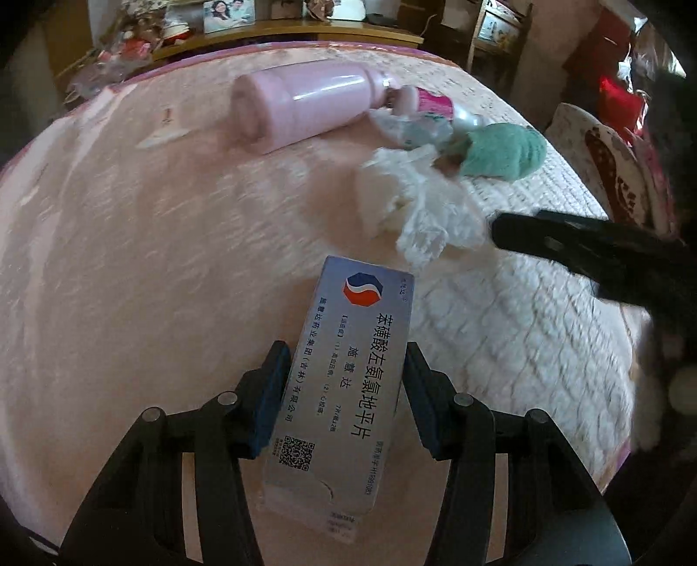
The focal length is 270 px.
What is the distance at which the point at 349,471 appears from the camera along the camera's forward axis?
85 millimetres

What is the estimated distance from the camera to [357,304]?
0.122 metres

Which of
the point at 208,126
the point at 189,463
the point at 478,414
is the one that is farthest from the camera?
the point at 208,126

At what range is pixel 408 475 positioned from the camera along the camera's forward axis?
0.105 m

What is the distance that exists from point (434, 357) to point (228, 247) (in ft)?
0.444

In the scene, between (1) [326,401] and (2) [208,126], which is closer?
(1) [326,401]

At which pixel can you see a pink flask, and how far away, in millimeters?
[301,109], 160 millimeters

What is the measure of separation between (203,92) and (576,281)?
48.5 centimetres

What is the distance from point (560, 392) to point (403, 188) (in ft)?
0.579

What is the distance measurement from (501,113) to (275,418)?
51.8 cm

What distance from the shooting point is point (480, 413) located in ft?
0.223

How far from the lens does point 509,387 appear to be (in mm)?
130

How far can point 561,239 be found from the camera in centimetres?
8.9

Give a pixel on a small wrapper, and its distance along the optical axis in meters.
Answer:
(419, 131), 0.191 meters

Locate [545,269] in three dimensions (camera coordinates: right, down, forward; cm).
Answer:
(16.5, -1.2, 17.7)

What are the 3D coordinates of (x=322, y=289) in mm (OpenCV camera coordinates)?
(-11, 2, 127)

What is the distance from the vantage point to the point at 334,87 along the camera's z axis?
6.62 inches

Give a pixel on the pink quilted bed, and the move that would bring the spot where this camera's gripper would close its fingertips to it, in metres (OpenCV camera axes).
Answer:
[130, 261], offset (-0.145, -0.051, 0.008)

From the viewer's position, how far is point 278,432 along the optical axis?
93mm

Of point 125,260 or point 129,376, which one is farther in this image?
point 125,260
